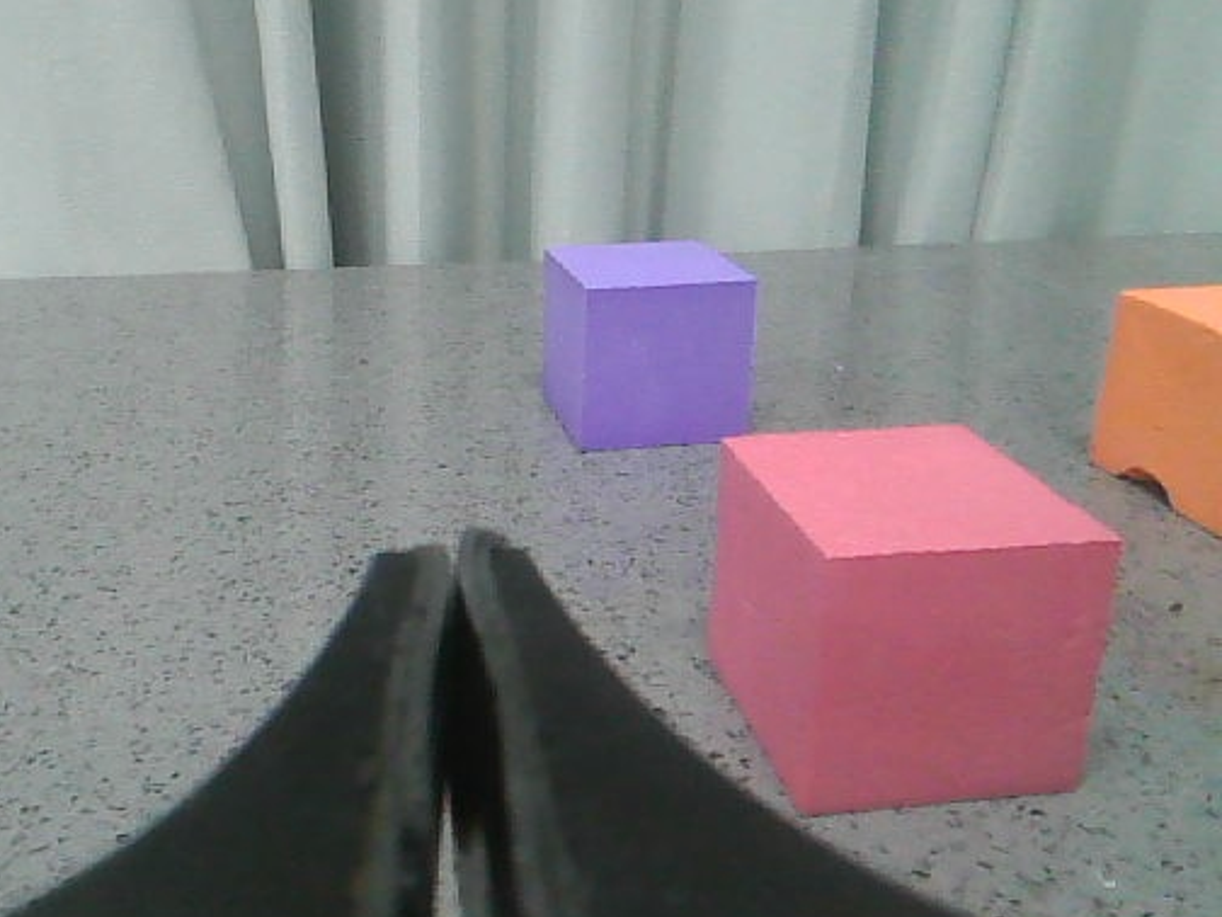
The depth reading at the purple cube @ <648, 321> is 40.2 cm.
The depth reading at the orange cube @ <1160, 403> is 37.1 cm.
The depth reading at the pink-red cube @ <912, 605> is 22.8 cm.
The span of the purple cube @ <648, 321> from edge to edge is 7.8 cm.
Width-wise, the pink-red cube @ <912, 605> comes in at 8.5 cm.
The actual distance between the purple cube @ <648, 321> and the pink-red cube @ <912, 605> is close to 18.4 cm.
